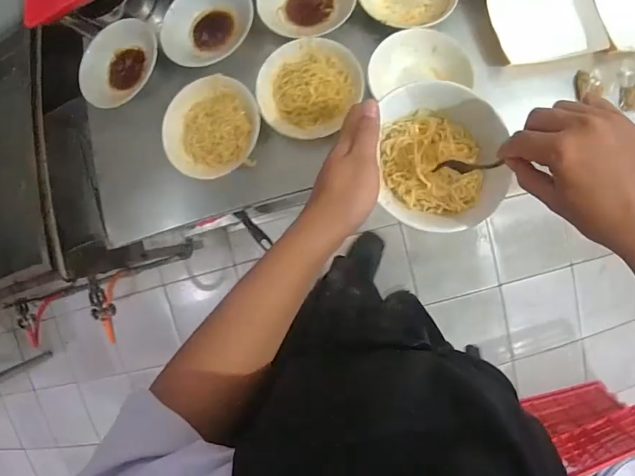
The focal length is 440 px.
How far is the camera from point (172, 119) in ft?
2.11

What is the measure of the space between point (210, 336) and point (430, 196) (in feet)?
0.82

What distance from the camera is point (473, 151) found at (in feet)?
1.42

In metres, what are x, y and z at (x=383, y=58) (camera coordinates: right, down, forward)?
(0.094, -0.278, 0.631)

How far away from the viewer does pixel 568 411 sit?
1.23 metres

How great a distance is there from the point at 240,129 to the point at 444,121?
32.9 centimetres

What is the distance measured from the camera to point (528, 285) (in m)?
1.47

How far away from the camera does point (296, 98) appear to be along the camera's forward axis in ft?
2.10

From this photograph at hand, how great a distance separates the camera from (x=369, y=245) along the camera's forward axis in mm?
1531

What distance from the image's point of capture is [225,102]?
0.64 m

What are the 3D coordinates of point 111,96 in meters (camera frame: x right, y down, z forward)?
(-0.353, -0.239, 0.660)

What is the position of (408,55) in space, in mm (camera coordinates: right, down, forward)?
(133, -286, 632)

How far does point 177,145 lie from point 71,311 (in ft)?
4.64

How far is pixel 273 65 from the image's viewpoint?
62.3 cm

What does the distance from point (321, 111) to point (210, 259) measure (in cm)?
109.9

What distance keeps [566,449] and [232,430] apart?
47.46 inches

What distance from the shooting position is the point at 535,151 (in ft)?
0.98
